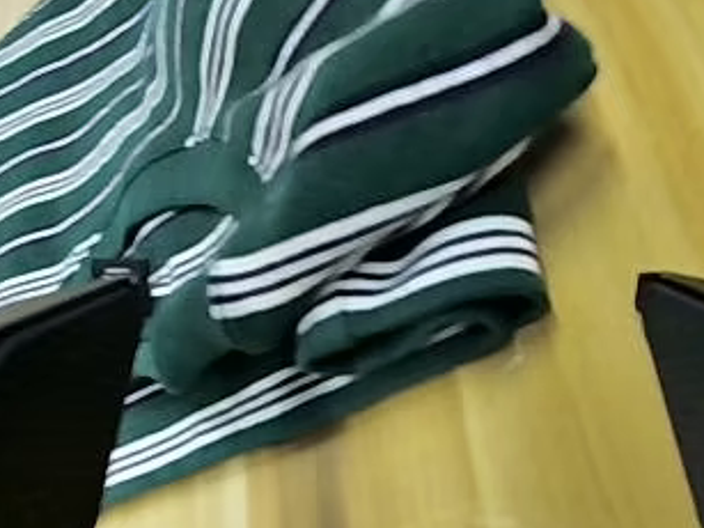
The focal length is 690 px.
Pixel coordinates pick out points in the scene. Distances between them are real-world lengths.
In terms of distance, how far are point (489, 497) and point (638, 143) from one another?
7.0 centimetres

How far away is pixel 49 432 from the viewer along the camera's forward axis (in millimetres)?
71

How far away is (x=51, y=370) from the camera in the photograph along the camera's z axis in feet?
0.233

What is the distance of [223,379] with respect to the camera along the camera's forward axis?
0.521ft

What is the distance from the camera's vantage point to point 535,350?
0.126 m

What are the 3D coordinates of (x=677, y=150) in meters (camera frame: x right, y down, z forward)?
(0.058, -0.020, 0.125)

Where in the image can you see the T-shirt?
(274, 115)

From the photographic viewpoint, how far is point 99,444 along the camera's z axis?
0.264 ft

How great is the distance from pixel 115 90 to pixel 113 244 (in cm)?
9.9

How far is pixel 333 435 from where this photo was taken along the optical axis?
14.6 cm

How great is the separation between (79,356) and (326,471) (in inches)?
3.18

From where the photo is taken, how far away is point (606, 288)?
0.406ft

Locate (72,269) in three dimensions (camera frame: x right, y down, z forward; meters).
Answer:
(-0.089, 0.002, 0.219)

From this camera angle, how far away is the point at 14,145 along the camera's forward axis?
0.284m

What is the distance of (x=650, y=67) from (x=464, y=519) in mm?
91
